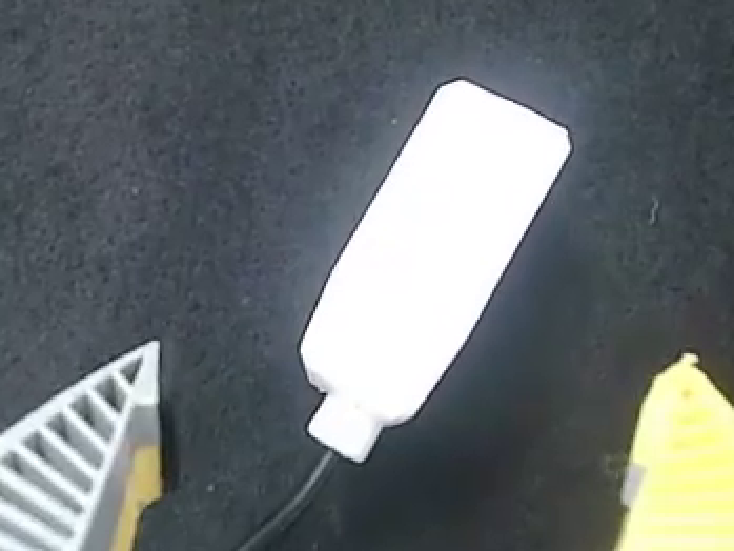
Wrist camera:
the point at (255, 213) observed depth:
16.6 centimeters
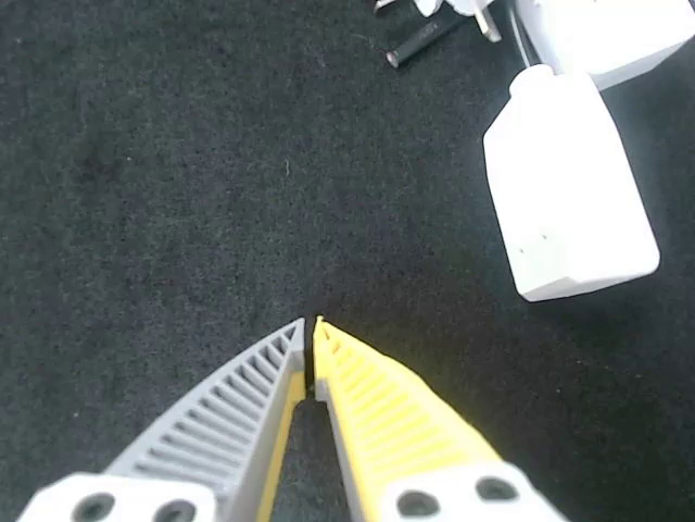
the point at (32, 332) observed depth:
13.5 centimeters
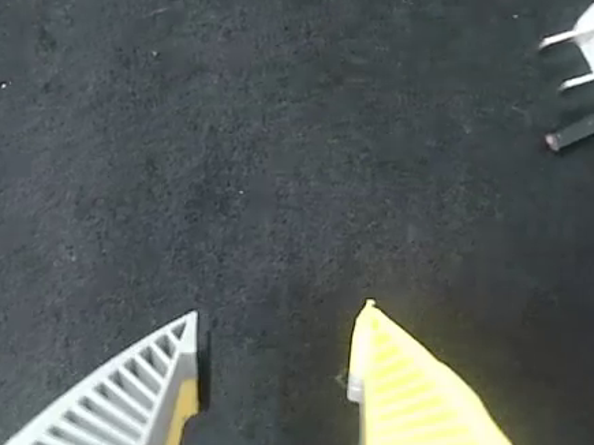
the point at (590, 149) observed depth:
16.6 centimeters
